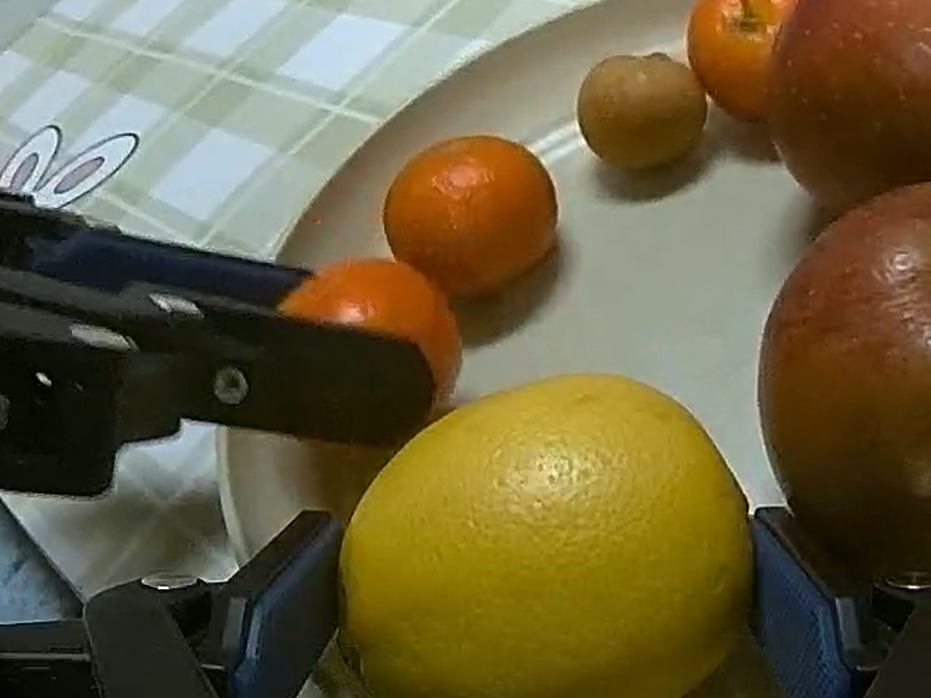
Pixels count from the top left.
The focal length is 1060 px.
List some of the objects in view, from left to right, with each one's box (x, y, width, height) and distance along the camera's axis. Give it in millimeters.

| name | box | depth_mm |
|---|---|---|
| small orange tangerine | [280, 257, 183, 150] | 191 |
| small orange tangerine | [383, 134, 175, 164] | 220 |
| brown longan fruit | [576, 54, 132, 117] | 237 |

